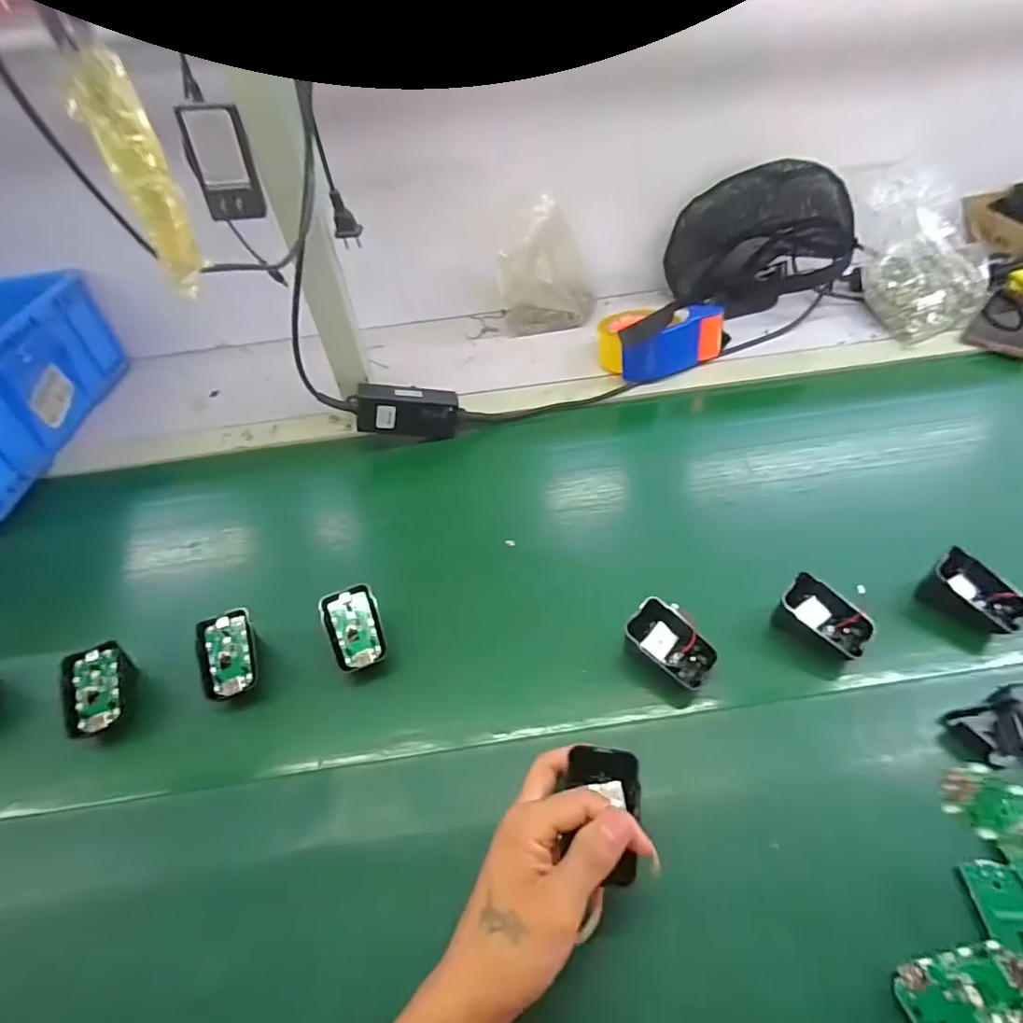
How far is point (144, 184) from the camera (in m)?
0.166
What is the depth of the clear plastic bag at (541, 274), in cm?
78.2
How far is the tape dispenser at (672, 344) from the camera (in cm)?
71.9
